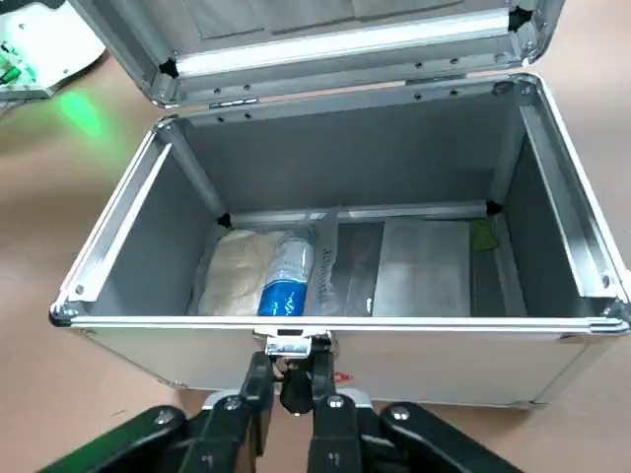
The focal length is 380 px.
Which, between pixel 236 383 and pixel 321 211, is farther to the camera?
pixel 321 211

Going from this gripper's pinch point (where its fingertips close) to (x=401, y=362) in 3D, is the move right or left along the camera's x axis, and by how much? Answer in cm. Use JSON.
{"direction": "right", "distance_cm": 4.7}

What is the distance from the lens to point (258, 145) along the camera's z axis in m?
0.280

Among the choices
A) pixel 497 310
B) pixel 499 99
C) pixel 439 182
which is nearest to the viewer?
pixel 499 99

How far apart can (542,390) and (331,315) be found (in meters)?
0.135

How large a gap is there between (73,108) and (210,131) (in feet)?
1.485

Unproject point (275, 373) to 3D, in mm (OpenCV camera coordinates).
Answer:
(-17, 57, 160)

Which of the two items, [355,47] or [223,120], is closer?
[355,47]

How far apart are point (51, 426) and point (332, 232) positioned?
25.5cm

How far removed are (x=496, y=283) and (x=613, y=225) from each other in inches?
4.00

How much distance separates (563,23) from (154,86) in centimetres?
46.7

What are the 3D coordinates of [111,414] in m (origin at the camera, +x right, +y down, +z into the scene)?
(-0.148, 0.128, 0.274)

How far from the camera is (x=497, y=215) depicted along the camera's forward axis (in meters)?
0.294

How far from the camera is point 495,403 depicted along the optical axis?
21.5cm

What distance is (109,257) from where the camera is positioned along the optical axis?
211mm

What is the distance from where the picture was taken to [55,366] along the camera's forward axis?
30.9cm

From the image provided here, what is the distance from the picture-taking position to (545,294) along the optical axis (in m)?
0.198

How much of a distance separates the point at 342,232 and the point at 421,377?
15.3 centimetres

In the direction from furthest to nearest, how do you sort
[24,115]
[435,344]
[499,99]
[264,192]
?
[24,115]
[264,192]
[499,99]
[435,344]

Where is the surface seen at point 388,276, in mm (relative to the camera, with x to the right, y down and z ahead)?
(54, 29, 287)

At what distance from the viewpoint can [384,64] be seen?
23.8cm

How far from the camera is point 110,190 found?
0.439 m

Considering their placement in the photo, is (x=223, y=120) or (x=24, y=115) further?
(x=24, y=115)

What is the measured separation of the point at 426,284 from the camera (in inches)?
10.88

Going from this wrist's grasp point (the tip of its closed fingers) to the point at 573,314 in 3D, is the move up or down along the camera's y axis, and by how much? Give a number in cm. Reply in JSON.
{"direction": "up", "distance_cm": 2.2}

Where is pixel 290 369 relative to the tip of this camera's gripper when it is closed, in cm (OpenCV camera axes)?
(-0.2, 0.0, 0.2)

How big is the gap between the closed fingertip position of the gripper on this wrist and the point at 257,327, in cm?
2.4
